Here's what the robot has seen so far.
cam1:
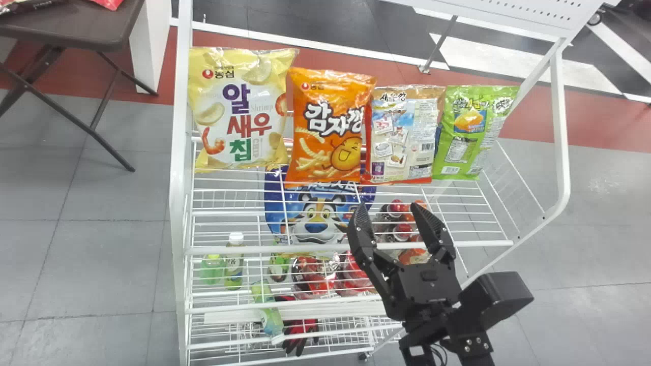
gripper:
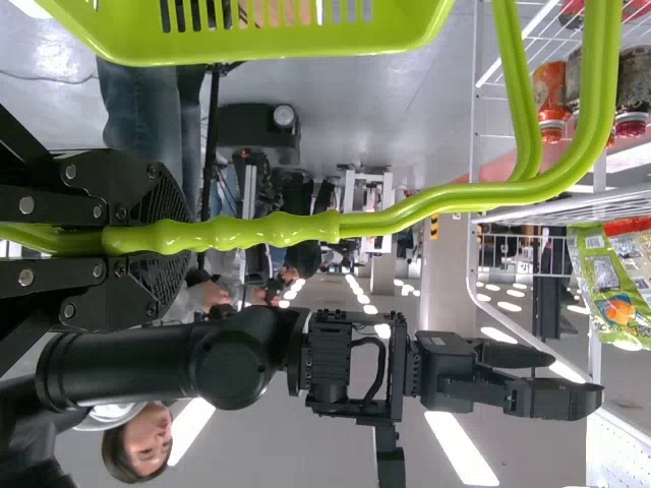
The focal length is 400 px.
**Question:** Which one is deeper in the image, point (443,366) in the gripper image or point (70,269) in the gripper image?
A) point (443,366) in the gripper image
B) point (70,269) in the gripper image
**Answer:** A

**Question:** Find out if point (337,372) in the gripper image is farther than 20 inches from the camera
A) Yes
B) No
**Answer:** B

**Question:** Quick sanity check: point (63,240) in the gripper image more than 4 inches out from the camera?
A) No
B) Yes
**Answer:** B

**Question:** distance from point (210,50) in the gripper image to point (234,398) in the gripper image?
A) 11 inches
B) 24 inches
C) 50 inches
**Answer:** A

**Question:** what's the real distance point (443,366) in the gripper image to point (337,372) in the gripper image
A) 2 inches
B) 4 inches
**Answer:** B

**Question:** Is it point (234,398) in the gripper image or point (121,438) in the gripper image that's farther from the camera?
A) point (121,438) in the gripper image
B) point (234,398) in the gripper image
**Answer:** A

